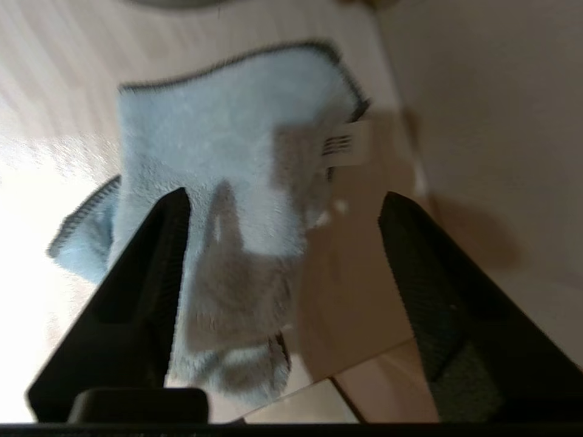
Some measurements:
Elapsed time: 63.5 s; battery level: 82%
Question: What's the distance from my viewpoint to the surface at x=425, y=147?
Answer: About 22.2 cm

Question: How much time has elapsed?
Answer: The elapsed time is 63.5 s.

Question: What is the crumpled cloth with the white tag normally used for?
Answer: Wiping and cleaning surfaces

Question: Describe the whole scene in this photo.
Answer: A crumpled, fuzzy cloth with a dark stitched edge and a small white tag lies on a pale surface. Two gripper fingers reach in from the bottom of the view, casting shadows over the cloth and the surface. The light is bright on the left and dimmer on the right.

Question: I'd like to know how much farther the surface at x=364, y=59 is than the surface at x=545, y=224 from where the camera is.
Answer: About 6.0 cm

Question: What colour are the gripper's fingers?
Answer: The gripper's fingers are black.

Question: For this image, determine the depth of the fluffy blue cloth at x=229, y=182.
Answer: About 16.7 cm

